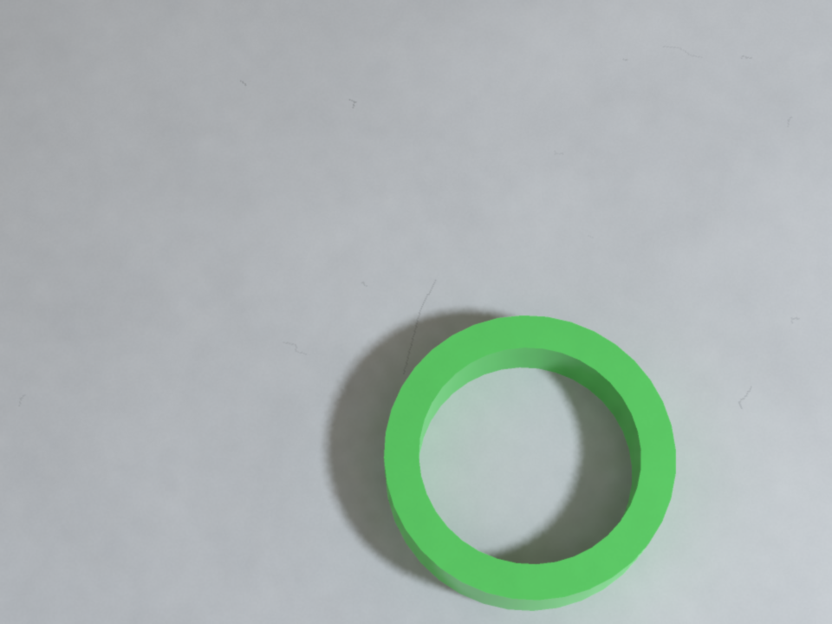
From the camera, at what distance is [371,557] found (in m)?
0.562

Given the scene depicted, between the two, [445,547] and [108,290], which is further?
[108,290]

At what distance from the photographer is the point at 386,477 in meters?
0.547

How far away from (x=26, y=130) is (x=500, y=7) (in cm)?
19.0

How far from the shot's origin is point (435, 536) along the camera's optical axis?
54.1cm

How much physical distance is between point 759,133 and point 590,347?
0.393 ft

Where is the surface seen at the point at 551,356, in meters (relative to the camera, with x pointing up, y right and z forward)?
(-0.016, 0.048, 0.568)

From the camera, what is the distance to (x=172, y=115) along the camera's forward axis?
61.7 cm

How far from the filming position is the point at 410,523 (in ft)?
1.778

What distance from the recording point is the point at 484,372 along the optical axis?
58.1 centimetres

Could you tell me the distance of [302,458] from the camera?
57.4 centimetres

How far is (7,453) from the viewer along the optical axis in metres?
0.574

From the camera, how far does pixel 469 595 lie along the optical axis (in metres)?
0.554

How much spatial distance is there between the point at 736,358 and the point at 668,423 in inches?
1.94

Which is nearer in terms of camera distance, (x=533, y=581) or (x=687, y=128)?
(x=533, y=581)

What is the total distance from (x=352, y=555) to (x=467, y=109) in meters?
0.177

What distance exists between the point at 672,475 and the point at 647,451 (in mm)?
12

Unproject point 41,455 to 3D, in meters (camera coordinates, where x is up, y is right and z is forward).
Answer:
(-0.051, -0.134, 0.574)

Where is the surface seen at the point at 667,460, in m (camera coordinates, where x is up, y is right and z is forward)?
(-0.051, 0.086, 0.550)

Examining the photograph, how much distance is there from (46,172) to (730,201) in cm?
25.8
